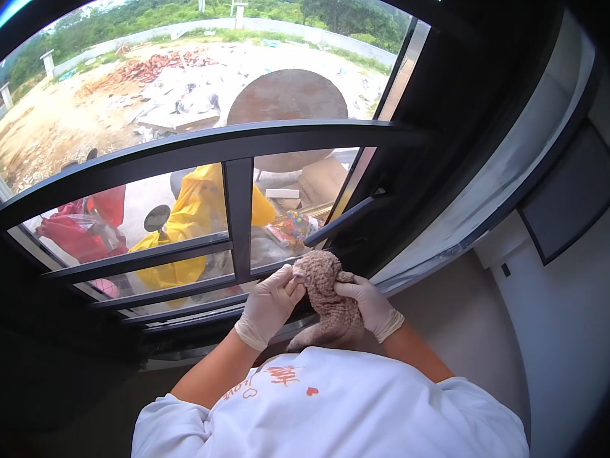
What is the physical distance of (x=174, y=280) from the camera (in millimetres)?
795

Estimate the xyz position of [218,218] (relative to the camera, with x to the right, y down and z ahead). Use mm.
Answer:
(-409, -49, 1058)

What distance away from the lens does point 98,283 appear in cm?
88.8

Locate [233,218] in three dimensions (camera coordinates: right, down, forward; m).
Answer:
(-0.068, -0.010, 0.214)

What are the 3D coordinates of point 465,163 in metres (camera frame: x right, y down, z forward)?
(0.213, -0.086, 0.247)

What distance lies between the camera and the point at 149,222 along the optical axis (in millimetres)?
618

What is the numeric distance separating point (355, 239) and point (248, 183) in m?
0.29

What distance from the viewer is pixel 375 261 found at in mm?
469

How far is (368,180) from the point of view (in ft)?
0.97

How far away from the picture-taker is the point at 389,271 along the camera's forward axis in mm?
1248

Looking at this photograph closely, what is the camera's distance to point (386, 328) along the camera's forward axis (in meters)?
0.34

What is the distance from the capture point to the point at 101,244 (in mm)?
960

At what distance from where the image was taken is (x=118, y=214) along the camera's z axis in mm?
1124
